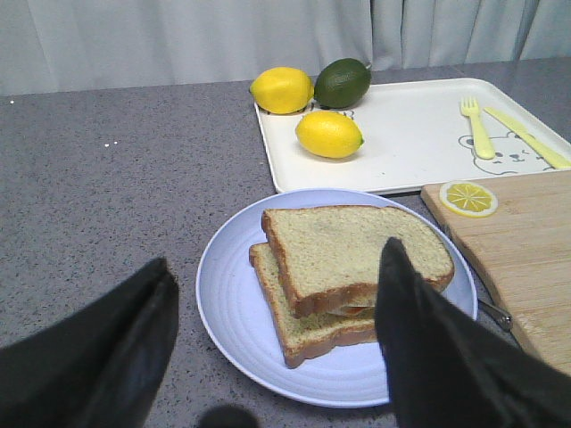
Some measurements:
### Determine the distance from the point at <519, 30> to the point at <451, 399>. [inches]
34.6 inches

### So how far away from us is the point at <253, 400> in this picture, in inches?
12.3 inches

### Which is further into the scene, the point at <265, 230> or the point at <492, 402>?
The point at <265, 230>

### Is the camera closer to the point at <451, 399> than to the point at <177, 309>? Answer yes or no.
Yes

### quick check: the point at <519, 30> or the point at <334, 294> closer to cam?
The point at <334, 294>

### What's the distance between the point at <265, 230> and the point at <253, 400>, in inches?
5.1 inches

